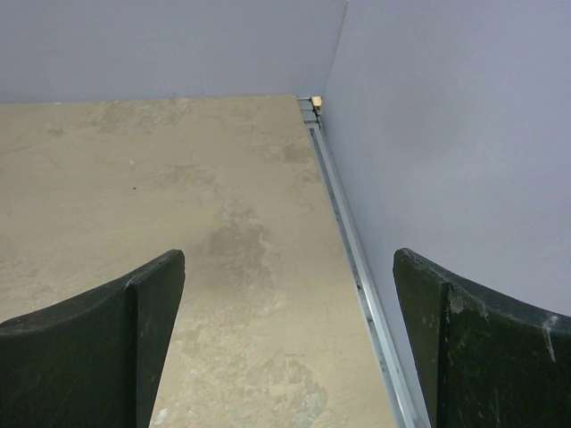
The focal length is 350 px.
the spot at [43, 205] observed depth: 47cm
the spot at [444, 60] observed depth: 33cm
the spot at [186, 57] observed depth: 57cm
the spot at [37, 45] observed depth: 51cm
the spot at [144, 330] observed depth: 11cm
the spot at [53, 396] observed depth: 7cm
